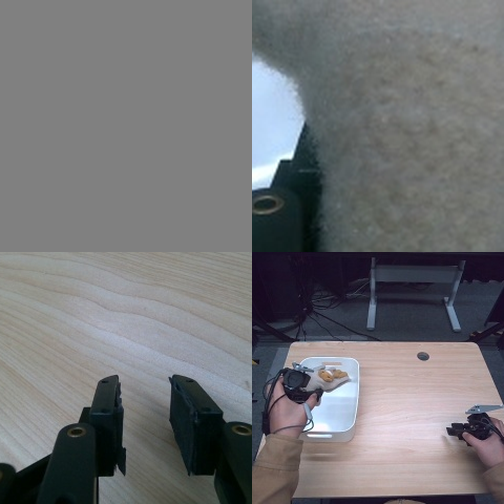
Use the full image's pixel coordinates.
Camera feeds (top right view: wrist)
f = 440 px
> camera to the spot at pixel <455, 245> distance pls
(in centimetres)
6.7
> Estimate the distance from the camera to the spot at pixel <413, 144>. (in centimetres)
7.2
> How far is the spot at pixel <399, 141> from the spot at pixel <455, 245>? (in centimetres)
1.9
